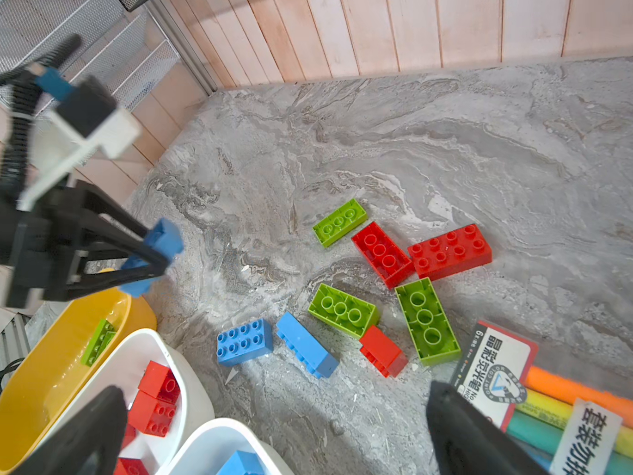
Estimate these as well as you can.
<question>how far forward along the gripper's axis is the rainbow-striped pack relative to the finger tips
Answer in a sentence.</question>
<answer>The gripper's remaining advance to be level with the rainbow-striped pack is 59 mm.</answer>
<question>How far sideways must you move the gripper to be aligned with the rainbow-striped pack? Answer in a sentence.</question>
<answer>Laterally, the rainbow-striped pack lies away from the gripper tips by 191 mm to the right.</answer>
